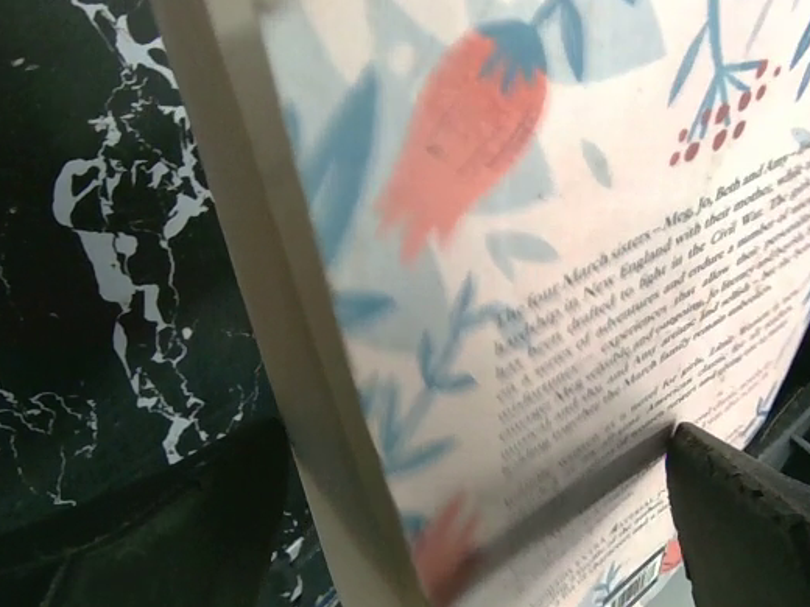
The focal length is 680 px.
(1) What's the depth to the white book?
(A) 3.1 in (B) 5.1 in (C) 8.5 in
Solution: A
